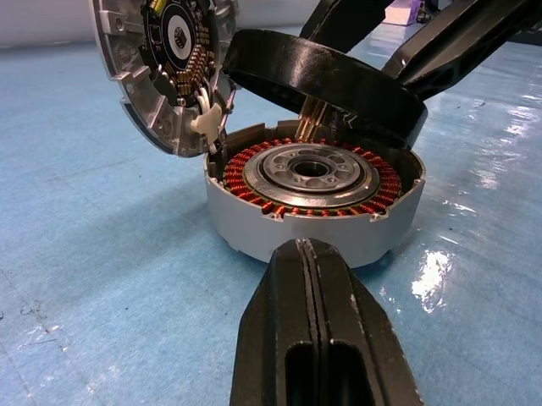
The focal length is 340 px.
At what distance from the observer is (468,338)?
11.8 centimetres

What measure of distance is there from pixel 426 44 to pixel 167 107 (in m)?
0.091

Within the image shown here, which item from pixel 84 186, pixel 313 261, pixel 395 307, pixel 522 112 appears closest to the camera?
pixel 313 261

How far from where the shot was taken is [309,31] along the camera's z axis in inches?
5.54

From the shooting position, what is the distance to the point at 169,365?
4.05 inches

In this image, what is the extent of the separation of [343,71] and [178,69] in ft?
0.224

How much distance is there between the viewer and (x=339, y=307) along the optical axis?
0.066 meters

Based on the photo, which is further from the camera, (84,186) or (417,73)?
(84,186)

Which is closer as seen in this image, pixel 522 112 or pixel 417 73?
pixel 417 73

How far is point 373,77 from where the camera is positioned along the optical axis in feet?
0.321

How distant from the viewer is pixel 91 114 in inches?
10.59

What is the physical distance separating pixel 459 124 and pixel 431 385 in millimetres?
261

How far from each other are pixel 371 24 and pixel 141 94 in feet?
0.337

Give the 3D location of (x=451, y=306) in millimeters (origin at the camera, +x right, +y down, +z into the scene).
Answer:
(71, 39, 129)

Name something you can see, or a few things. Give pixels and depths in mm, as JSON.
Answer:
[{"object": "motor housing", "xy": [255, 227], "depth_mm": 118}]

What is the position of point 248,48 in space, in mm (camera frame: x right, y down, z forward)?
(-8, -53, 110)

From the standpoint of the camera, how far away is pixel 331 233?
11.1 centimetres

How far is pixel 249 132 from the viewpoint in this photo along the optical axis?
17.2 centimetres
